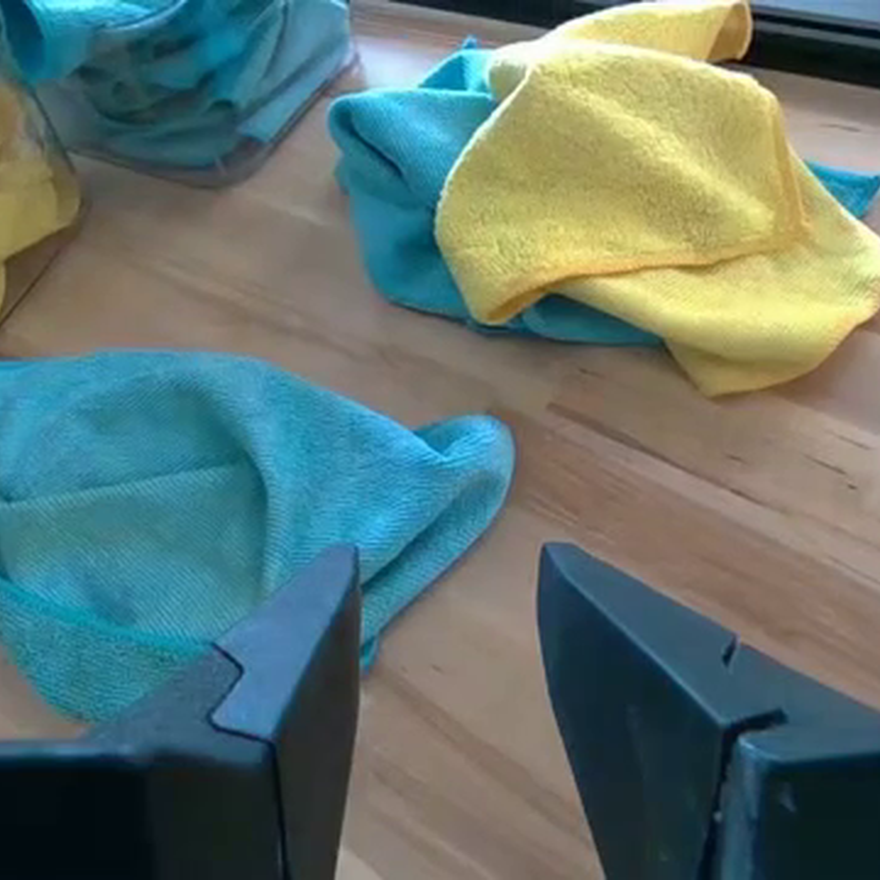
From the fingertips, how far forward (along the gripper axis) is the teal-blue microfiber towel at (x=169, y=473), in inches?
8.0 in.
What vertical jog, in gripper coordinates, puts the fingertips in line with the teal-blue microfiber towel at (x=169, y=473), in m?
Down by 0.071 m.
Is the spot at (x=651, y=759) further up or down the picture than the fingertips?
Down.
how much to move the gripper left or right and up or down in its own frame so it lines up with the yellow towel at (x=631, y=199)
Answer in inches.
Right by 3.4 in and up by 1.4 in.
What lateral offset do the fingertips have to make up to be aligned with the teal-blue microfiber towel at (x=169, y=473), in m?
Left by 0.099 m.
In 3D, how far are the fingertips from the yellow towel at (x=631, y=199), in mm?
247 mm.
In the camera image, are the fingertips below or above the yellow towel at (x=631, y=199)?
Below.
